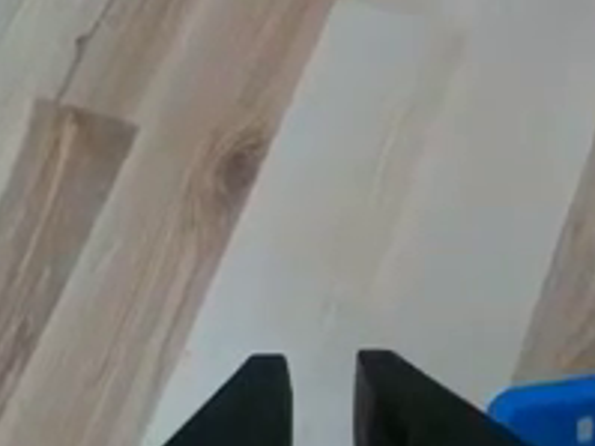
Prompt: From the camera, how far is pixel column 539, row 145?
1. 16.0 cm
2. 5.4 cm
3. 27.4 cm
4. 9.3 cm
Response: 3

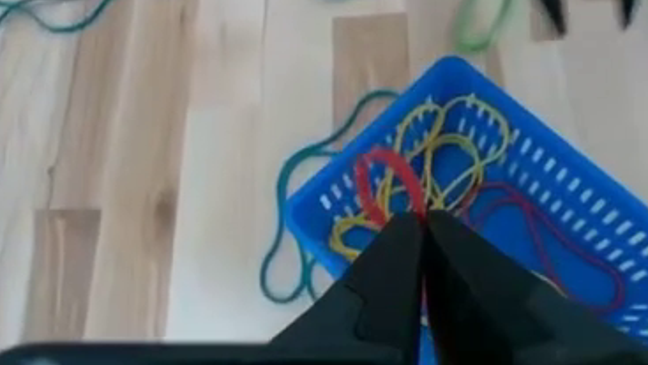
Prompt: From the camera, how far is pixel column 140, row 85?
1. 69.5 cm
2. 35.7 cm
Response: 2

